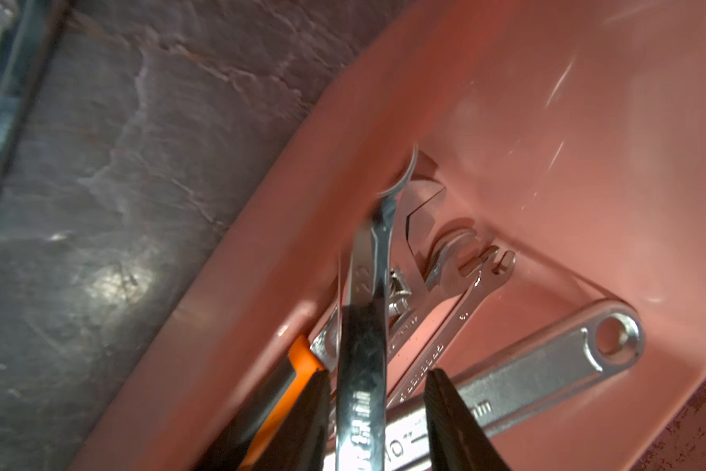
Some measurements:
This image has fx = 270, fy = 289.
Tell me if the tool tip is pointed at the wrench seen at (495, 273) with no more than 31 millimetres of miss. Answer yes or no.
no

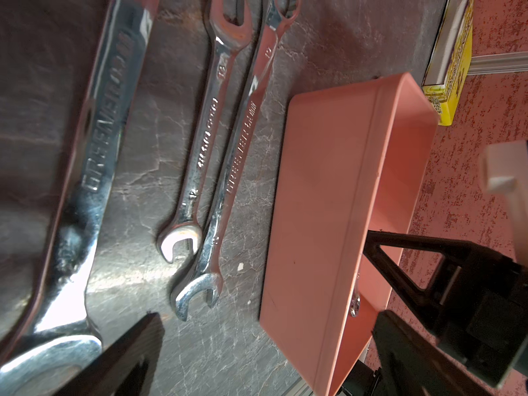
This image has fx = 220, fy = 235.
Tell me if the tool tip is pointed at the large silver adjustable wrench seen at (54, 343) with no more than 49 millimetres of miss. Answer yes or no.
no

